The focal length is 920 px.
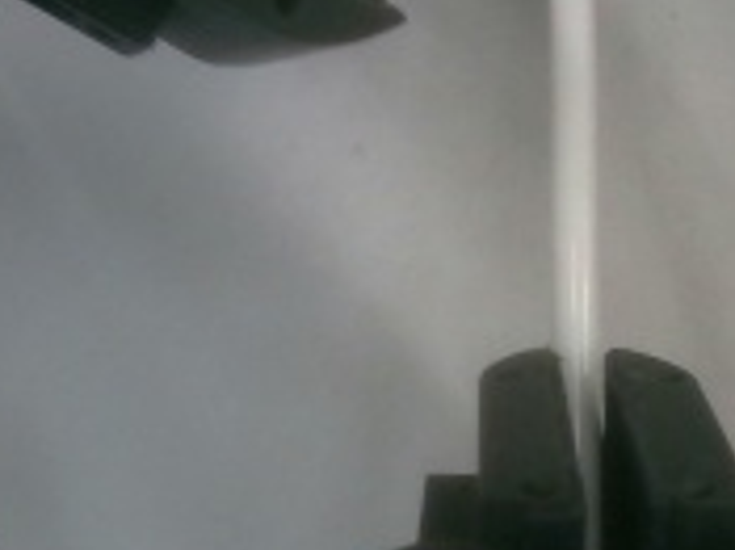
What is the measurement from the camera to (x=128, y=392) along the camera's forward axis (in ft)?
0.52

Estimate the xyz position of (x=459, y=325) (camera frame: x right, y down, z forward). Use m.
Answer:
(0.015, 0.008, 0.146)

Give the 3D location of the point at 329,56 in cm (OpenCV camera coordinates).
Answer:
(-0.6, -3.7, 16.2)

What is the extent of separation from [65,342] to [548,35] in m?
0.10

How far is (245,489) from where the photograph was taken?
14.9cm

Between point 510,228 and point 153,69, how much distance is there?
0.07m

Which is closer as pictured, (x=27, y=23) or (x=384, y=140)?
(x=384, y=140)

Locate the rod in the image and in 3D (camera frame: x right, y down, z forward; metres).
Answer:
(573, 128), at (0.033, -0.023, 0.144)

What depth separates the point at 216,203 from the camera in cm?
16.1

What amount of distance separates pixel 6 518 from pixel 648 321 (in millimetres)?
110

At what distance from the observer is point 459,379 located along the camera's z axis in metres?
0.14

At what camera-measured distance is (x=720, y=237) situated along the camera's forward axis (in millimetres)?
139

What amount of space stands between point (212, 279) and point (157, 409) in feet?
0.08

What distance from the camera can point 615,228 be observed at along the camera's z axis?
14.4cm

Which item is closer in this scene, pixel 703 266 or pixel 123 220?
pixel 703 266

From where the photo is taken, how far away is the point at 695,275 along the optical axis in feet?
0.46

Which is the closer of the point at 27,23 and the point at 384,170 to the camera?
the point at 384,170

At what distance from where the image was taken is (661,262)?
141 millimetres
